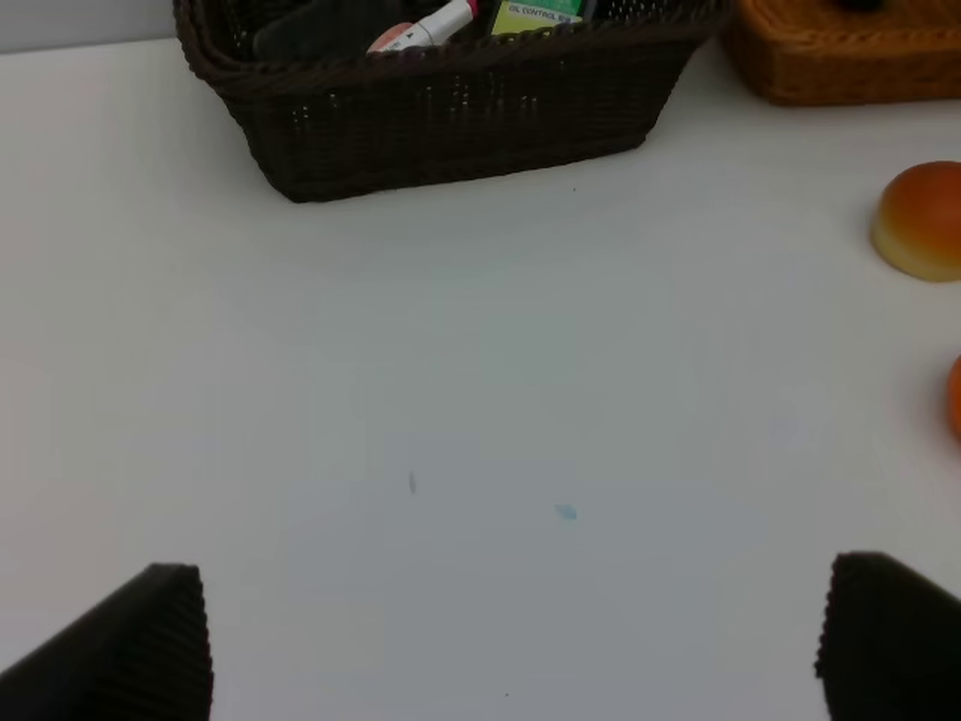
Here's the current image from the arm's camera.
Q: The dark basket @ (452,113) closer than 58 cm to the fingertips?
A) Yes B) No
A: A
